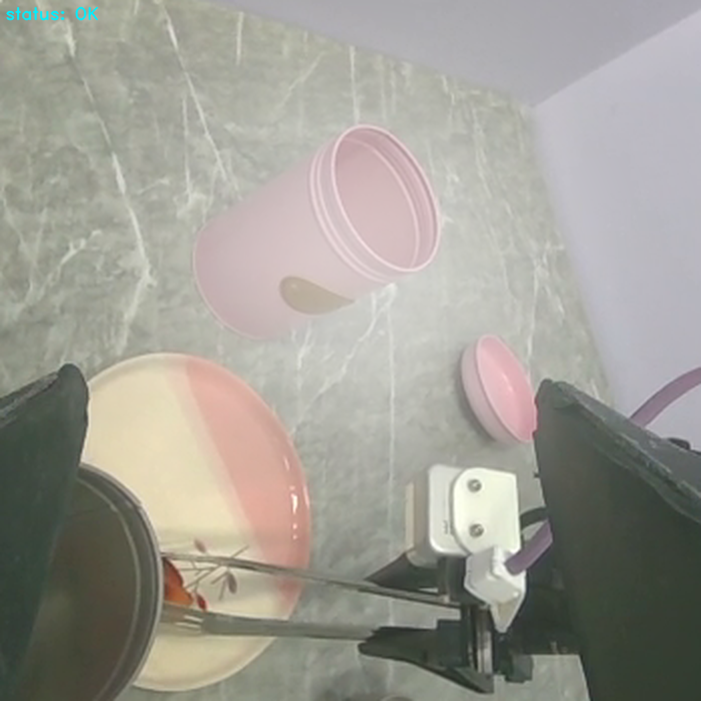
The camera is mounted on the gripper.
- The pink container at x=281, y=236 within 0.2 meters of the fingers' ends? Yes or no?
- No.
